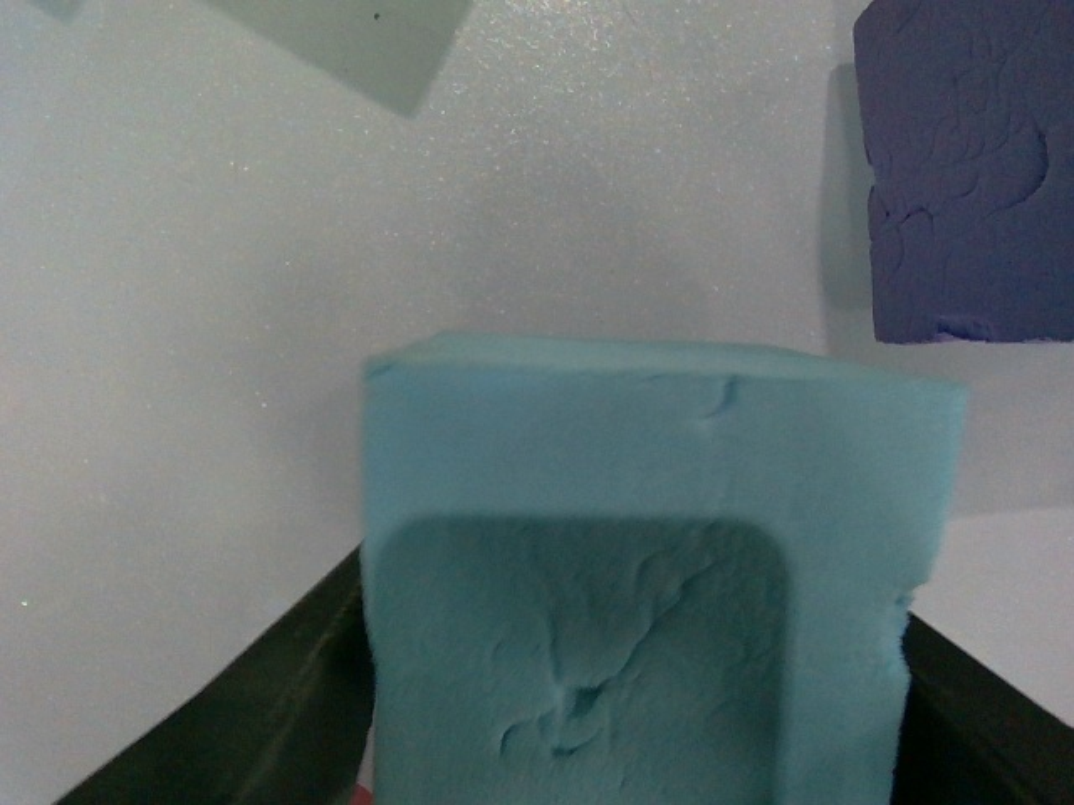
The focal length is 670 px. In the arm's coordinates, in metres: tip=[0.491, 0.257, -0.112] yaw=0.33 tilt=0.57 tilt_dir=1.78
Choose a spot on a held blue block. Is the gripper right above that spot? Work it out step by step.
Held blue block: at (663, 587)
Spot straight below the gripper: (590, 560)
Gap right in the image ≈ 0.001 m
Gap up in the image ≈ 0.004 m
Image right, in the arm's axes = (cos(yaw), sin(yaw)) = (cos(0.33), sin(0.33)) = (0.946, 0.324)
Image up, in the arm's axes = (-sin(yaw), cos(yaw)) = (-0.324, 0.946)
Move = gap right * image right + gap up * image up = 0.001 * (0.946, 0.324) + 0.004 * (-0.324, 0.946) = (0.000, 0.004) m
Target = tip + move = (0.491, 0.257) + (0.000, 0.004) = (0.491, 0.261) m
Length of the move = sqrt(0.000^2 + 0.004^2) = 0.004 m
Lined up (within 0.02 m)? 0.004 < 0.02, so yes
